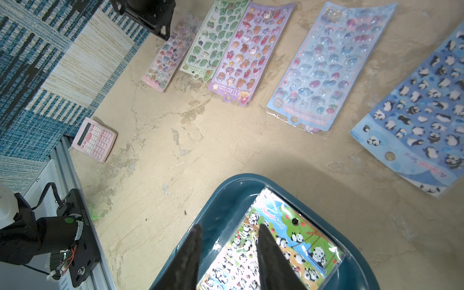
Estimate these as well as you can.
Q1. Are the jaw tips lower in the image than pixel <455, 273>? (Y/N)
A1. N

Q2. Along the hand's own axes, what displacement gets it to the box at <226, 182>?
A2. left 0.004 m / down 0.035 m / forward 0.090 m

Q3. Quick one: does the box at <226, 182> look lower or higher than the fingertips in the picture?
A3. higher

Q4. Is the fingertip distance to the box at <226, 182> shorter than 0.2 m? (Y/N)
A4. Y

